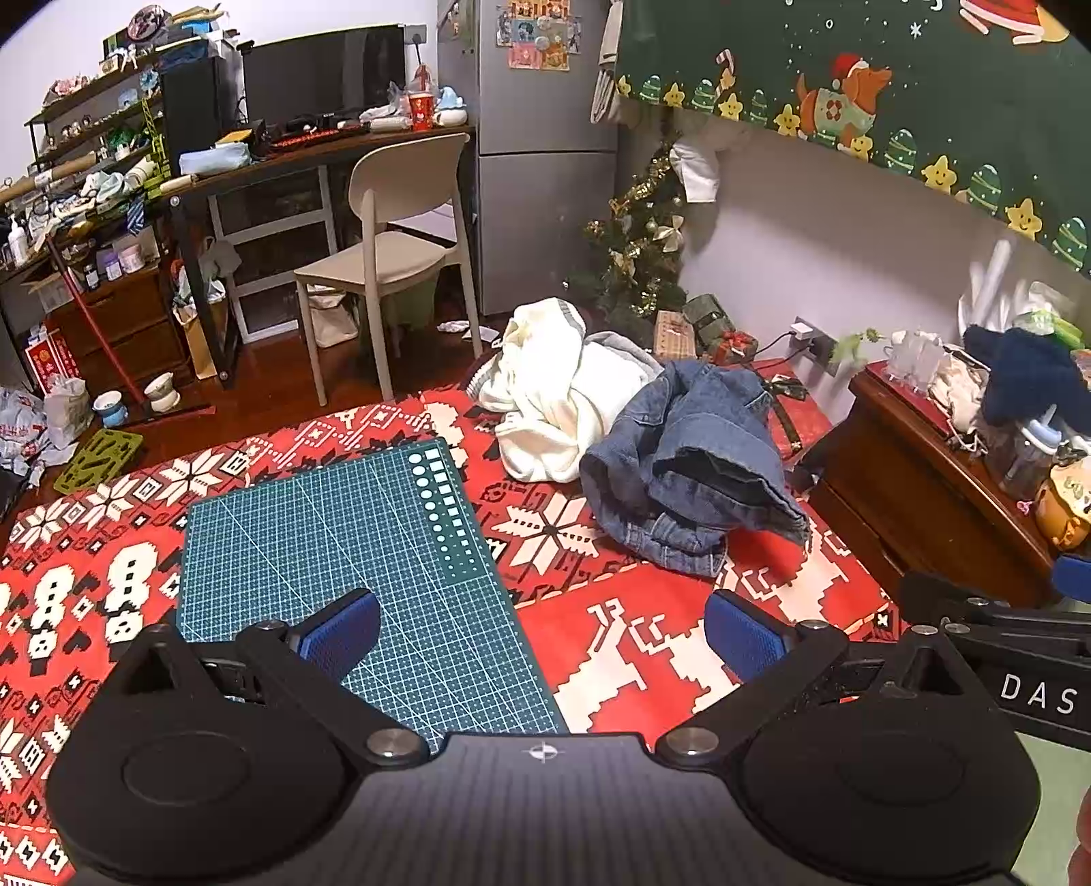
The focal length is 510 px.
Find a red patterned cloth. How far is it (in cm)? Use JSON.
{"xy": [551, 555], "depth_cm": 43.1}
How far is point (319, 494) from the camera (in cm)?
47.4
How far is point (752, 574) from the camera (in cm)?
41.2
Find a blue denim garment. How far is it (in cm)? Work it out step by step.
Location: (687, 465)
Endpoints: (588, 500), (773, 444)
Apparent span = sqrt((773 - 588)^2 + (500 - 444)^2) = 193 px
Real span ≈ 15.2 cm
Depth = focal length * real span / apparent span = 510 * 15.2 / 193 = 40.2 cm
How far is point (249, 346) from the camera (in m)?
1.695
